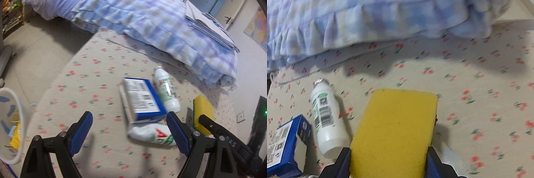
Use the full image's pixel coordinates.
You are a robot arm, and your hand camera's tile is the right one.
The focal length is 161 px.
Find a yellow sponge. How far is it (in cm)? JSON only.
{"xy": [395, 140], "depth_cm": 11.7}
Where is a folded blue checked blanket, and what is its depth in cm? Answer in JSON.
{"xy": [387, 0], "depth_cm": 16.7}
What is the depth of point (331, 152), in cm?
15.9
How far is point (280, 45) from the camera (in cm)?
26.6
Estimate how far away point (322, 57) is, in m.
0.277
